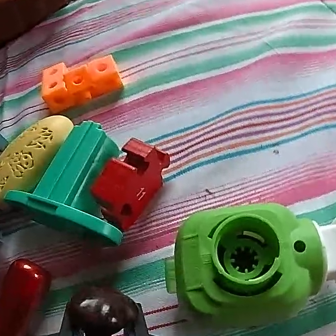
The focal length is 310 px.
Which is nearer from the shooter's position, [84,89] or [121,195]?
[121,195]

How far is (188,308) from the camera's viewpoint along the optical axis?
11.3 centimetres

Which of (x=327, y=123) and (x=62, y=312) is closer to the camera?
(x=62, y=312)

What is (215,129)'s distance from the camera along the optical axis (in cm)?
19.3

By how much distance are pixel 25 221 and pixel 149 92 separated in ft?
0.41

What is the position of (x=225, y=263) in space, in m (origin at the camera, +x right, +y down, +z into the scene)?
(0.024, 0.037, 0.119)

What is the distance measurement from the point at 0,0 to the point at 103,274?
0.30 metres

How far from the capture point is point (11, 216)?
0.607ft

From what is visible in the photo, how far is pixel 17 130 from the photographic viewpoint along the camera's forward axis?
22.9cm

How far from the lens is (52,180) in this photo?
0.503 ft

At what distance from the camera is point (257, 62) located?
0.22 meters

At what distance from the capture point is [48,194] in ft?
0.48

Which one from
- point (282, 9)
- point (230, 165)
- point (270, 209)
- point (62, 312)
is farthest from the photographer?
point (282, 9)

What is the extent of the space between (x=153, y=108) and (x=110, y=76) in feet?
0.13

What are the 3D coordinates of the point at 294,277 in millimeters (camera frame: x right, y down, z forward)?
(50, 39, 106)

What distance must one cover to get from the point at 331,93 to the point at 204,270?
0.16 metres

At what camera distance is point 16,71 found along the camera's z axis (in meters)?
0.28
